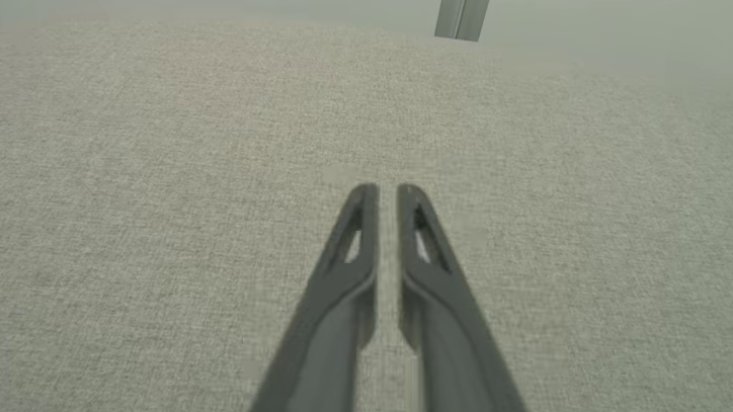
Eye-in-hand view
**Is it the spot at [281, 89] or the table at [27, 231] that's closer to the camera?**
table at [27, 231]

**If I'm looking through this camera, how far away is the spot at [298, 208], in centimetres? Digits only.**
23.9

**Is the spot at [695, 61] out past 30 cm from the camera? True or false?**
true

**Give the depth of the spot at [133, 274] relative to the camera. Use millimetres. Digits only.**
203

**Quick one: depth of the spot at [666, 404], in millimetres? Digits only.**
190

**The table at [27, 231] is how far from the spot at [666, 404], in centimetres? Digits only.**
27.0

